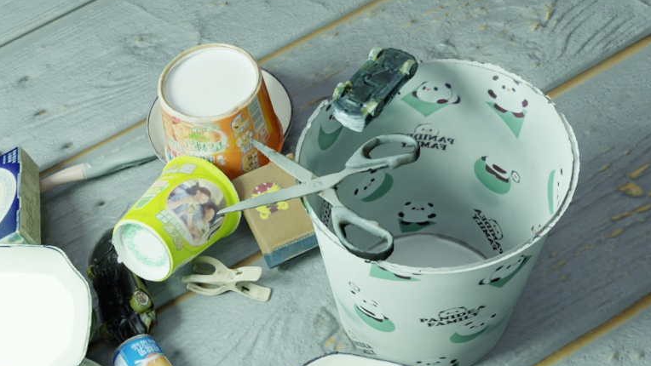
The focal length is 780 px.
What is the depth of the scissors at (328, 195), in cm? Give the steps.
Edge pixels: (219, 213), (419, 145)
Physical span parallel to the image plane ≈ 17.4 cm
Span in pixels = √((419 − 219)² + (213 − 145)²) = 211 px
Depth = focal length × physical span / span in pixels = 780 × 17.4 / 211 = 64.3 cm
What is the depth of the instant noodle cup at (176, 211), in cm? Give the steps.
Edge pixels: (222, 171), (135, 275)
Physical span parallel to the image plane ≈ 15.3 cm
Span in pixels = √((222 − 135)² + (275 − 171)²) = 136 px
Depth = focal length × physical span / span in pixels = 780 × 15.3 / 136 = 87.8 cm
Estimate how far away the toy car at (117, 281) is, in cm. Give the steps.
Edge pixels: (105, 231), (137, 335)
Physical span parallel to the image plane ≈ 12.7 cm
Span in pixels = √((137 − 105)² + (335 − 231)²) = 109 px
Depth = focal length × physical span / span in pixels = 780 × 12.7 / 109 = 90.9 cm
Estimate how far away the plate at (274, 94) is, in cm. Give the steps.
Edge pixels: (147, 131), (291, 98)
Physical span parallel to the image plane ≈ 19.2 cm
Span in pixels = √((291 − 147)² + (131 − 98)²) = 148 px
Depth = focal length × physical span / span in pixels = 780 × 19.2 / 148 = 101.2 cm
